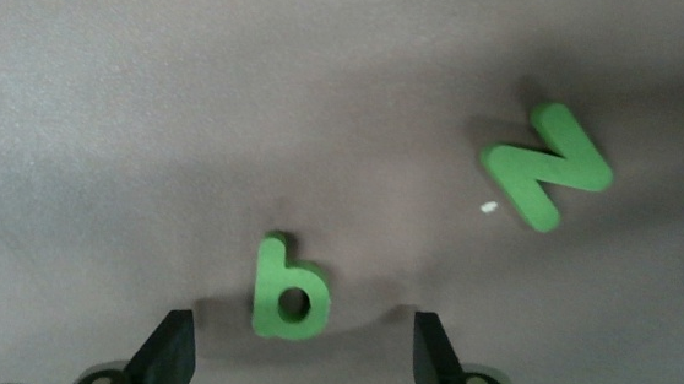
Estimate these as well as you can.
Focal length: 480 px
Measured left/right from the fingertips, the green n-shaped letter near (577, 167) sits 8.6 centimeters right.
